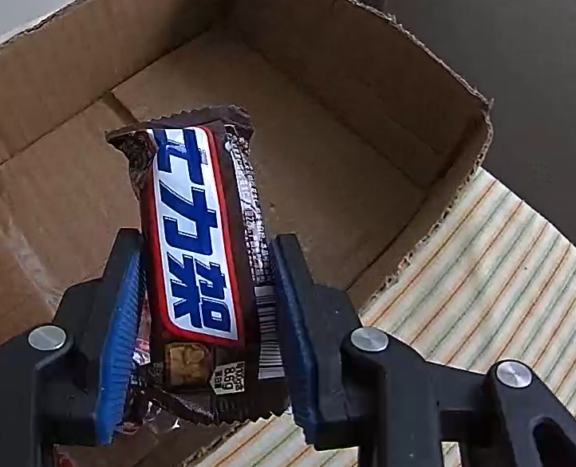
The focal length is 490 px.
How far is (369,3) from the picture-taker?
68.5 cm

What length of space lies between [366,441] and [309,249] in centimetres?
13.8

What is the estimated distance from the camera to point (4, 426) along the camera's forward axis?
58 millimetres

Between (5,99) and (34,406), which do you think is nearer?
(34,406)

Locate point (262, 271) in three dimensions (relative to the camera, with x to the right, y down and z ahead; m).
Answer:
(-0.006, 0.009, 0.113)

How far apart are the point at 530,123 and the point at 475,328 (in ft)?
1.897

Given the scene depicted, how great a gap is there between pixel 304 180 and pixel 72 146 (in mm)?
112

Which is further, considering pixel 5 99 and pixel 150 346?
pixel 5 99

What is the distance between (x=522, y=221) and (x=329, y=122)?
0.369 feet

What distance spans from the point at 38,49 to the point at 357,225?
0.525 ft

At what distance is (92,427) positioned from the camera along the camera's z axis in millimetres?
69

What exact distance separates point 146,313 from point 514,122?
722 millimetres

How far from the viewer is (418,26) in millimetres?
693

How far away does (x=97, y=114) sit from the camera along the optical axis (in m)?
0.226

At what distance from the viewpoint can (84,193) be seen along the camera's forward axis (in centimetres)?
20.9

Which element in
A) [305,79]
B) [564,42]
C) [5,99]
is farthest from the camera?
[564,42]

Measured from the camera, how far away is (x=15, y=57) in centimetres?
17.4

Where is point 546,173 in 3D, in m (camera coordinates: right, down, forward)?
(0.419, -0.072, 0.711)

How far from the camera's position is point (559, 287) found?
21.8cm

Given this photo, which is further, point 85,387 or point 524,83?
point 524,83

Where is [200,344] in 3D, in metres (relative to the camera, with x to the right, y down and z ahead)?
(-0.018, 0.024, 0.103)

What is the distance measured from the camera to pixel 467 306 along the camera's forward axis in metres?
0.210

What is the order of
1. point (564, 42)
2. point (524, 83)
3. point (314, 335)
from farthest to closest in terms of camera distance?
point (524, 83) > point (564, 42) > point (314, 335)
